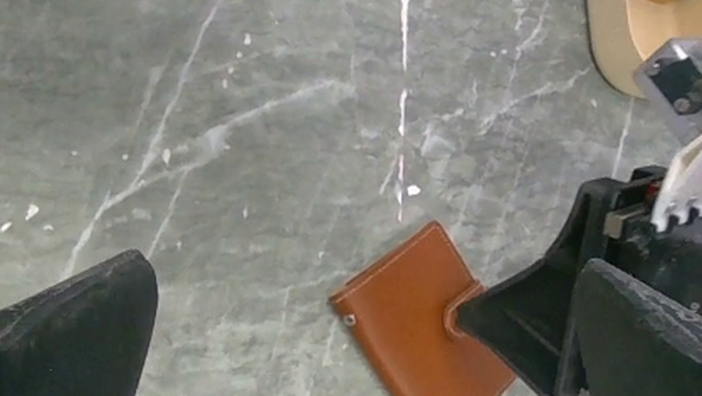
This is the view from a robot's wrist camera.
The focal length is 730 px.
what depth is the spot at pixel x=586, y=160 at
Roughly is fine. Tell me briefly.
Maybe 20 inches.

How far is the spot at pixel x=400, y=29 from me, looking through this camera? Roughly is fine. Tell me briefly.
18 inches, roughly.

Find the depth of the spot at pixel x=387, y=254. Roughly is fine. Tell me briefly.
Estimated at 16 inches.

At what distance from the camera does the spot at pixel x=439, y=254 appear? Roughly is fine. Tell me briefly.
16 inches.

